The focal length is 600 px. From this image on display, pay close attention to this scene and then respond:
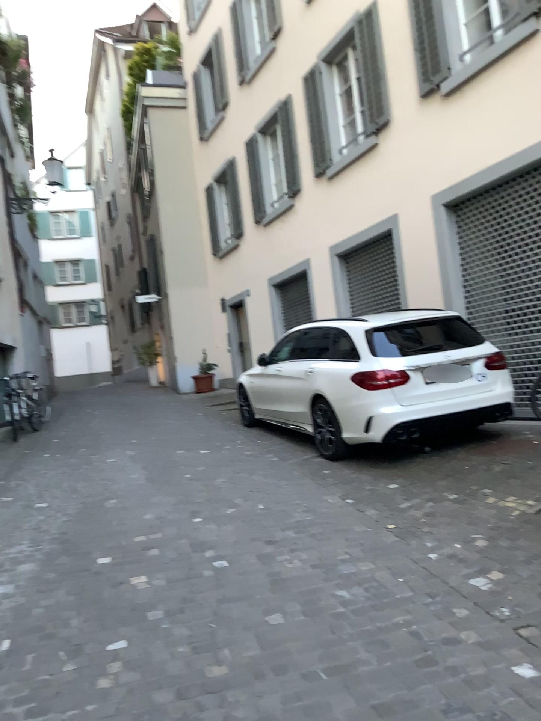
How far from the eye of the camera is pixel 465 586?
3.07 metres

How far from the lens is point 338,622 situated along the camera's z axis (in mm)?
2783

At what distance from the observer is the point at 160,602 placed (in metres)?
3.13

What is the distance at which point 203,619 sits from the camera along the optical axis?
2.92 metres

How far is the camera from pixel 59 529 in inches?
176

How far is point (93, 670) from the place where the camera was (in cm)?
256

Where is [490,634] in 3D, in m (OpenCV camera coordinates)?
(0.96, 1.22, 2.60)

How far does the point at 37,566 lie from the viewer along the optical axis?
12.4ft

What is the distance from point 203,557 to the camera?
3705mm

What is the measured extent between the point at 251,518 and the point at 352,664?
2.02 metres

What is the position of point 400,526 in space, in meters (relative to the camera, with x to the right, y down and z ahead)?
(0.87, 1.16, 3.99)

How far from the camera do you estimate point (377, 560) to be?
3.48 m

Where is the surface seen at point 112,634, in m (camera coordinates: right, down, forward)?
(-0.74, 1.33, 2.85)

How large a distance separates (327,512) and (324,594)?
1.33m
